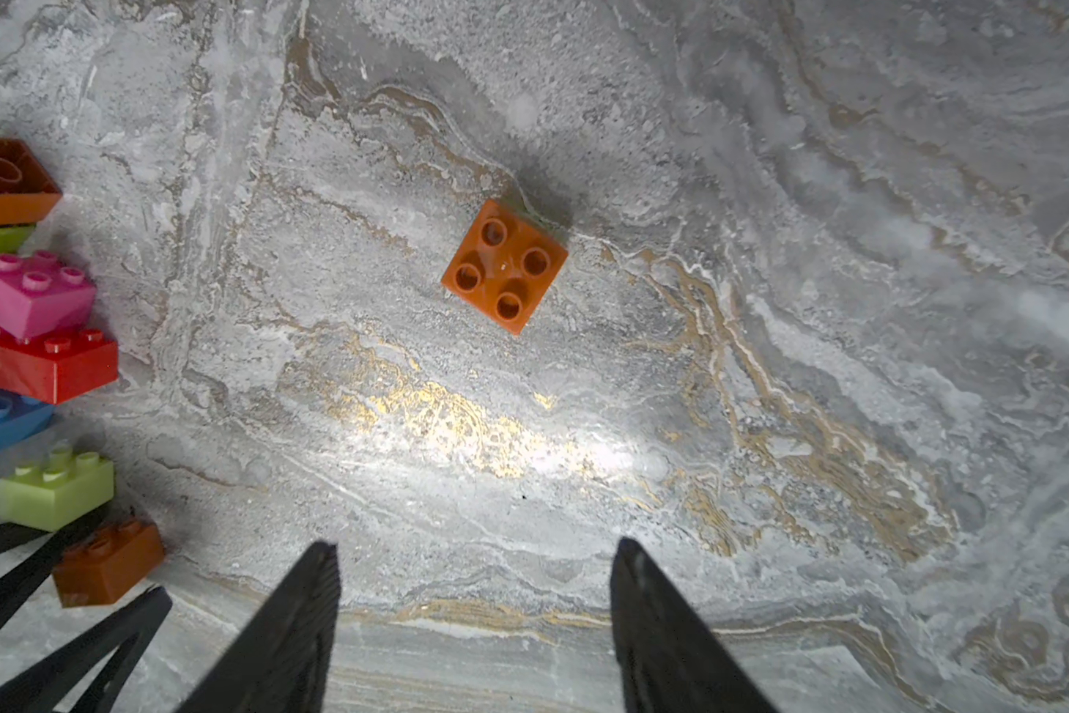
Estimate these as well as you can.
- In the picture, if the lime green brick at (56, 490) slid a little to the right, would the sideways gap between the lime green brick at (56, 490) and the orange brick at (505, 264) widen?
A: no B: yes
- A
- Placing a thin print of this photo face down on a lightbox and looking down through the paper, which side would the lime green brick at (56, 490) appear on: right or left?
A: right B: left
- A
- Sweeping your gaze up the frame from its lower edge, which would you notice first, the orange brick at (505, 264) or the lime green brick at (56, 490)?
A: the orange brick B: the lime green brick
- B
